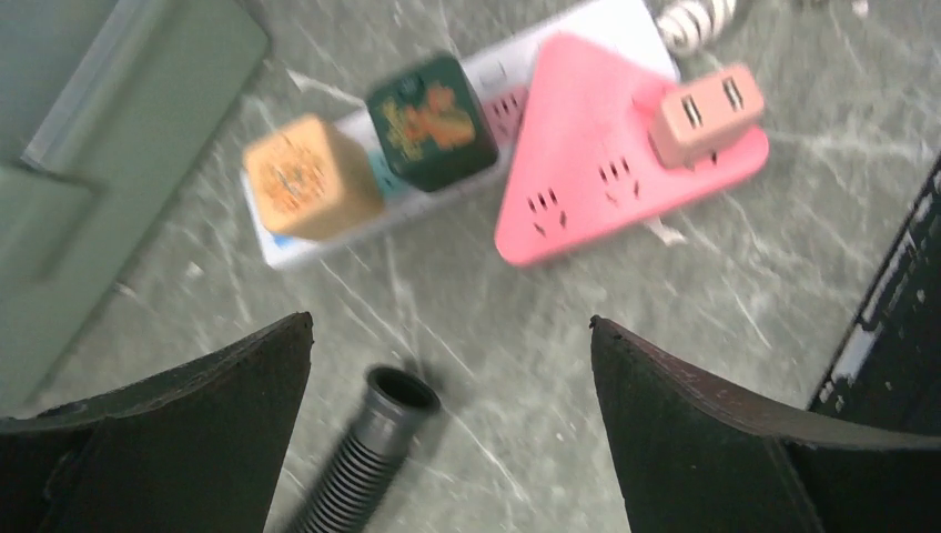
Would the plug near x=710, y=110 get closer to the centre if the camera's view shifted right?
yes
To reach the plug from the image centre, should the gripper move towards or away from the image's right edge?
towards
